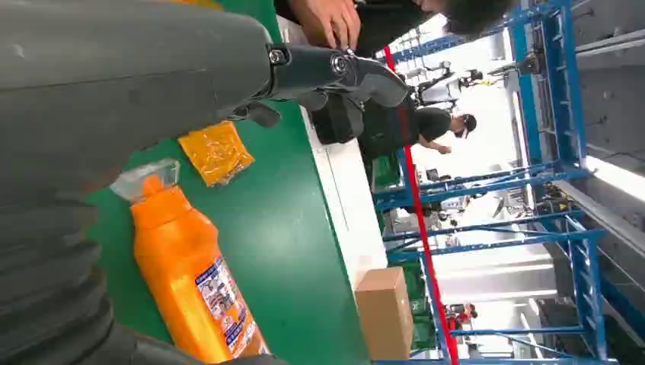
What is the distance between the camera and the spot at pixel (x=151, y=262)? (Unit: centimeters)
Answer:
30.2cm
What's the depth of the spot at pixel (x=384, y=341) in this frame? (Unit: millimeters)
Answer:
914mm
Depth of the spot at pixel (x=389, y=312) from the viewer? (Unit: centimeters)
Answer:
91.3cm
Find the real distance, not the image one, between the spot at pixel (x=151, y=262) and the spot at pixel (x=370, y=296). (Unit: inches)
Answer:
29.0in
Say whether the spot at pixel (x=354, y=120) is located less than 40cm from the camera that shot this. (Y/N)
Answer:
N
